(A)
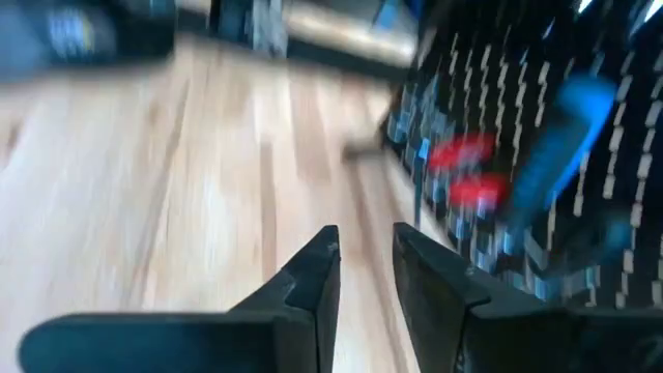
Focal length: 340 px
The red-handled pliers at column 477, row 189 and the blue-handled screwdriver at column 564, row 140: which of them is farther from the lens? The red-handled pliers
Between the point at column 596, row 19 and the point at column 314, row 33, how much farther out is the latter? Approx. 33.7 cm
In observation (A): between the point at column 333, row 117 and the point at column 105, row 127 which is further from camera The point at column 333, row 117
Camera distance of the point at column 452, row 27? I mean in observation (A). Approx. 32.8 cm
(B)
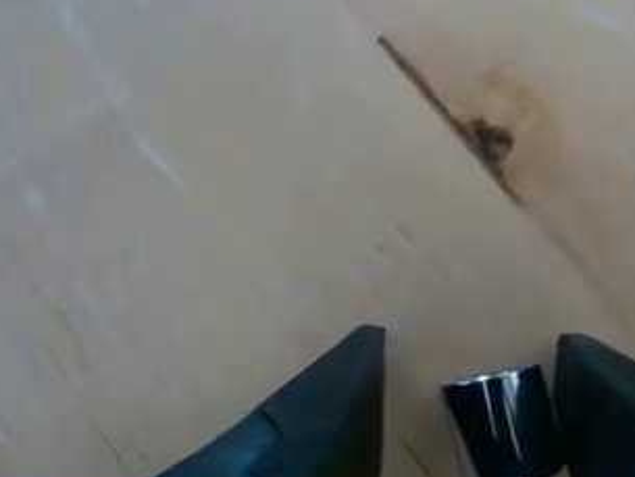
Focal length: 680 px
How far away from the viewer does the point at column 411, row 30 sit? Approx. 10.5 cm
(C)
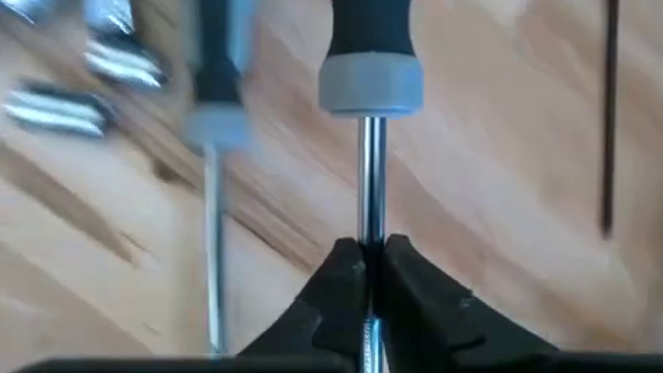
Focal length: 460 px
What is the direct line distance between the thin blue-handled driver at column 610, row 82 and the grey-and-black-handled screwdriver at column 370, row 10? Approx. 15.1 cm
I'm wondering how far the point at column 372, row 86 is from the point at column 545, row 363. Approx. 6.2 cm
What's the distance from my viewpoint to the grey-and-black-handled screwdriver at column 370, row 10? Approx. 9.2 cm
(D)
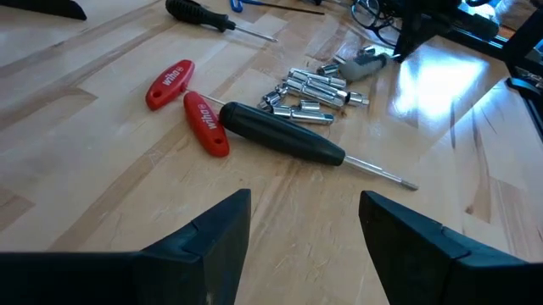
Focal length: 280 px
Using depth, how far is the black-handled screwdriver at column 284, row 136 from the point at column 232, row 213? Approx. 16.8 cm
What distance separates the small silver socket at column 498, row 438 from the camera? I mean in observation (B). Approx. 9.1 cm
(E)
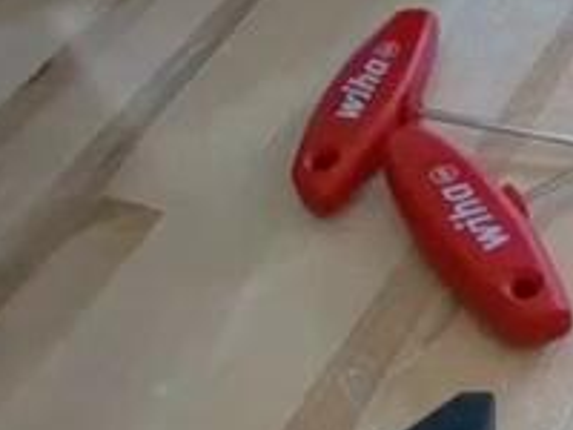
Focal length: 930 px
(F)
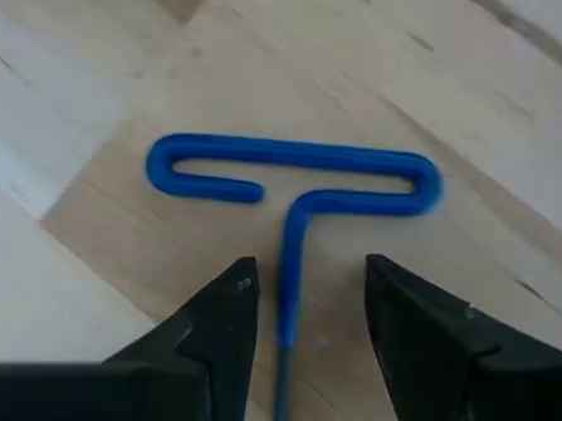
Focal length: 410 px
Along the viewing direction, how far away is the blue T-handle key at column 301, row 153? Approx. 11.1 cm
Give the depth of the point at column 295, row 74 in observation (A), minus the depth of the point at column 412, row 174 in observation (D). 23.3 cm
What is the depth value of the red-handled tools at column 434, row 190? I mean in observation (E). Approx. 23.3 cm
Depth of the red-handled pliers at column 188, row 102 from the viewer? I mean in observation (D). Approx. 25.7 cm
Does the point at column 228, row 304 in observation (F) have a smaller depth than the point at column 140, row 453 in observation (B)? Yes
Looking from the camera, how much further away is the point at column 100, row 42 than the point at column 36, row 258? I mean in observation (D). Approx. 26.8 cm
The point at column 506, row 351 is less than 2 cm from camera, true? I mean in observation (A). No
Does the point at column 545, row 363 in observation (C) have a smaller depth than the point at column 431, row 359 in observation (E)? Yes
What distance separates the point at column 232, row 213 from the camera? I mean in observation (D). Approx. 8.2 cm
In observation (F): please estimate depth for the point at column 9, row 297 Approx. 11.1 cm
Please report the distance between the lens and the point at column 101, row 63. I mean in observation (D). Approx. 28.2 cm
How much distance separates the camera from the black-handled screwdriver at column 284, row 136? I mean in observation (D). Approx. 24.5 cm
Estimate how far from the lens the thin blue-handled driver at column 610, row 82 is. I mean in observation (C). Approx. 19.3 cm
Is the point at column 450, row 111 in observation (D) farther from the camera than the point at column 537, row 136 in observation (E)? Yes
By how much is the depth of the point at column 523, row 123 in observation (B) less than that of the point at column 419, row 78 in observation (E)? 17.3 cm
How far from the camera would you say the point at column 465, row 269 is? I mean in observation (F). Approx. 11.3 cm
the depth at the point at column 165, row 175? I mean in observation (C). Approx. 16.0 cm
